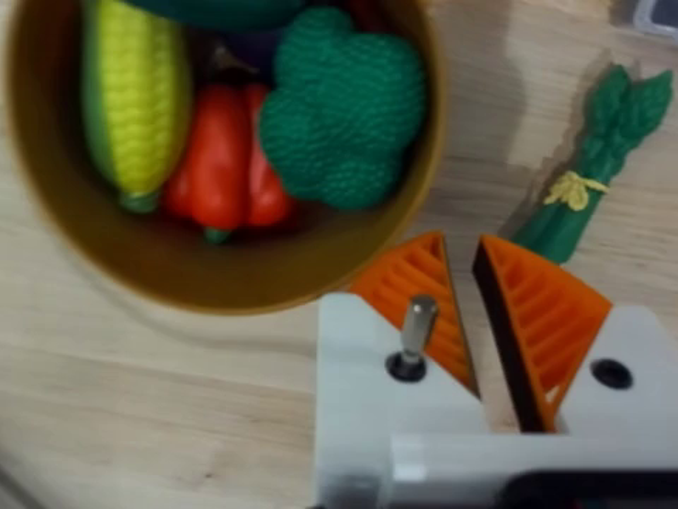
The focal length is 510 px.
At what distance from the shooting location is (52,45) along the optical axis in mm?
181

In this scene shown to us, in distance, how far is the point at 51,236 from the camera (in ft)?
0.907

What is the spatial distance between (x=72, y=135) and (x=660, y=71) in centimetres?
26.5

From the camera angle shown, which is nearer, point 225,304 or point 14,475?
point 225,304

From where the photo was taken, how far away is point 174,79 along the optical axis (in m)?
0.189

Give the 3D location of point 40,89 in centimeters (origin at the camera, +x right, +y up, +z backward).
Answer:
(-10.7, 5.9, -18.2)

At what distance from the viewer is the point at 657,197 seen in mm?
264

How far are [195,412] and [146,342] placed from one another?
52mm

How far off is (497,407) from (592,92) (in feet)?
0.578

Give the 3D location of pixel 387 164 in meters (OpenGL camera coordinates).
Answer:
(0.018, 0.033, -0.189)

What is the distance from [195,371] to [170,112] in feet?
0.532

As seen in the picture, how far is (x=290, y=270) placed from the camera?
211 mm

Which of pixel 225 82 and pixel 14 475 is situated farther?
pixel 14 475

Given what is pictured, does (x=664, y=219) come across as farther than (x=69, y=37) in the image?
Yes

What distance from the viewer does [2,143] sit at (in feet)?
0.866

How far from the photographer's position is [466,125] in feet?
0.834

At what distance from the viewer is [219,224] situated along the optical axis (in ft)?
0.714

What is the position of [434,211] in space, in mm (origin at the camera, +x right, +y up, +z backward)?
(49, 22, -268)

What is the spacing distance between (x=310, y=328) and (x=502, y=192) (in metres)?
0.126

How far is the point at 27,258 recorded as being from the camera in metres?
0.280

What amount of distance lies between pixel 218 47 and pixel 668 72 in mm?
197
